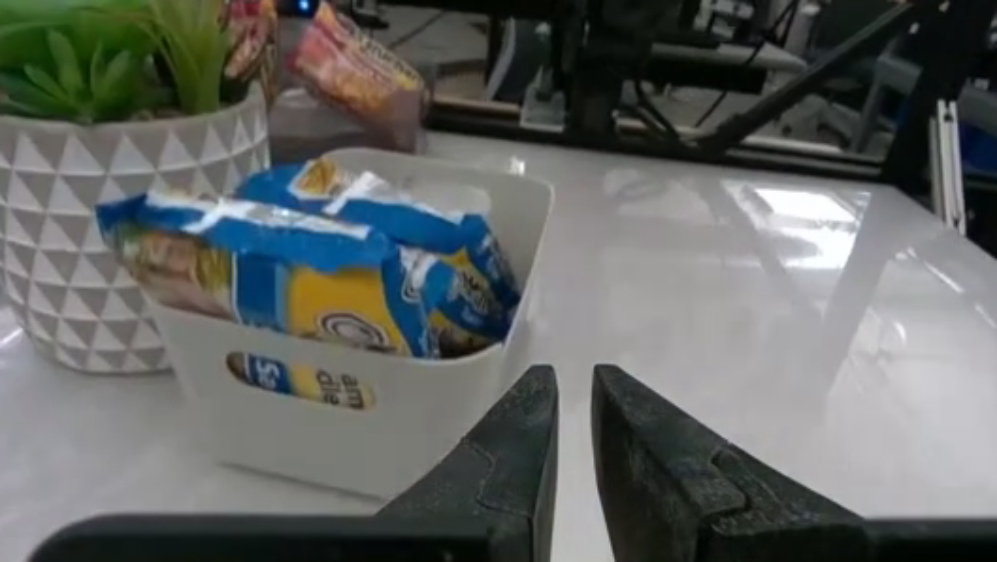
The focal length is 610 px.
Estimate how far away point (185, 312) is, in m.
0.217
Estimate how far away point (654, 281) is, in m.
0.447
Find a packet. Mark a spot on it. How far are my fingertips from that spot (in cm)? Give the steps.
Where the fingertips would meet: at (578, 403), depth ≈ 11.0 cm
Packet: at (351, 72), depth ≈ 53.6 cm
Forward = object depth - fingertip depth = 53.6 - 11.0 = 42.6 cm
Right of the fingertips ≈ -16.0 cm
Down from the fingertips ≈ -21.6 cm
Total distance = √(forward² + right² + down²) = √(42.6² + (-16.0)² + (-21.6)²) = 50.4 cm
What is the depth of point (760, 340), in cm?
39.2
